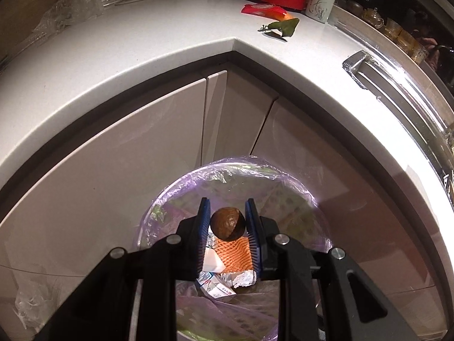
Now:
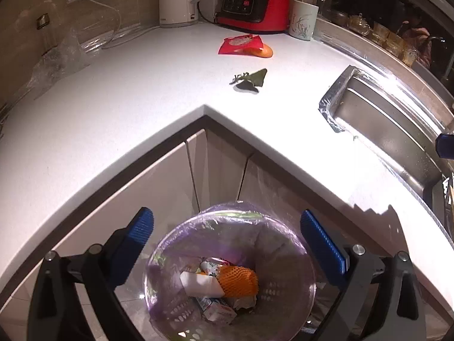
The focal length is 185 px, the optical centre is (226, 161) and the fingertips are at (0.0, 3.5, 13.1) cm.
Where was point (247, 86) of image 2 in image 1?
[275, 36]
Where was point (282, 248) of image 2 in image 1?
[295, 213]
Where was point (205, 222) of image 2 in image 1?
[217, 173]
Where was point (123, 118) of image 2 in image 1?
[144, 40]
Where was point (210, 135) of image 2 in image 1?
[232, 78]
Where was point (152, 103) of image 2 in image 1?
[178, 32]
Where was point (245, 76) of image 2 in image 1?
[276, 23]
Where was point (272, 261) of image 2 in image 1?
[283, 227]
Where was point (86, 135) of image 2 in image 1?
[98, 54]
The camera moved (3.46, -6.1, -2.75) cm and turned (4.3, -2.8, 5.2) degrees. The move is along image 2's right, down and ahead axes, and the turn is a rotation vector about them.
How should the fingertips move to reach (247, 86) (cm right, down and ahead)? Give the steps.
Same point in image 1: (275, 36)
Lens distortion: too large to triangulate
Depth by eye ~ 25.3 cm
Right of the camera ~ 3.1 cm
Down from the camera ~ -10.9 cm
From the fingertips = (right, down, depth) - fingertips = (3.1, -10.9, 25.3) - (0.0, 3.5, 13.1) = (3.1, -14.4, 12.2) cm
Would closing now pinch that exact spot? no
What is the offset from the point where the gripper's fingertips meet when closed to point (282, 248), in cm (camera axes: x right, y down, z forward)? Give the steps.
Same point in image 1: (295, 213)
Lens distortion: significant, but it mostly cancels in the depth
Corrected for the turn = (295, 213) rotated by (-4.3, 2.8, -5.2) degrees = (313, 222)
Disparity in x = 313 - 282 = 31 px
Pixels from centre = 313 - 226 = 87 px
Depth = (focal length * move right - pixels from centre * move ahead) / disparity = (185 * 3.46 - 87 * (-2.75)) / 31 = (640.1 - (-239.25)) / 31 = 879.35 / 31 = 28.4 cm
Right of the camera ~ 9.8 cm
Down from the camera ~ 14.9 cm
From the fingertips = (right, down, depth) - fingertips = (9.8, 14.9, 28.4) - (0.0, 3.5, 13.1) = (9.8, 11.4, 15.3) cm
Would closing now pinch that exact spot? no
